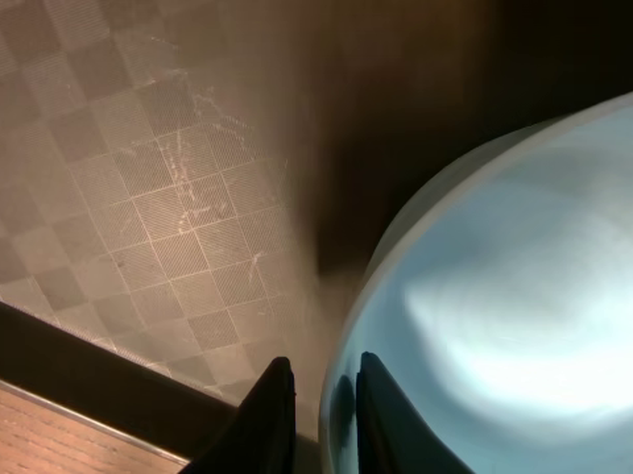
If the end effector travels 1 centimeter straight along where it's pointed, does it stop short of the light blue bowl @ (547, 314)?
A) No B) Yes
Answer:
B
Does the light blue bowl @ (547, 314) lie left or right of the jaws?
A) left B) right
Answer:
B
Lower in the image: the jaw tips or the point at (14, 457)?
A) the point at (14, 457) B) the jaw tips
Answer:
A
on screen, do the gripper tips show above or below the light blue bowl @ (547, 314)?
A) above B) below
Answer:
B
